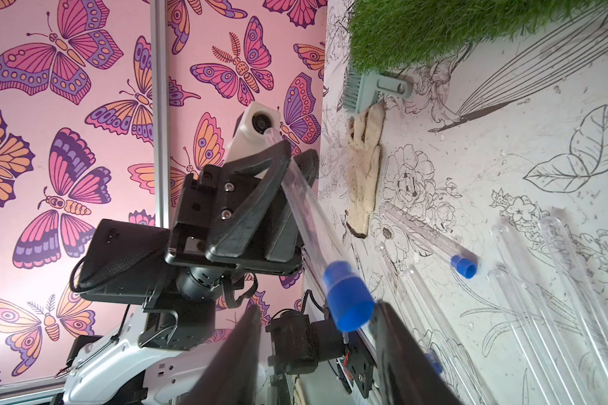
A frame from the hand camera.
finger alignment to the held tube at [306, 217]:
0.7 cm to the left, then 1.1 cm up
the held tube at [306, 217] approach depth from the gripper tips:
4.4 cm
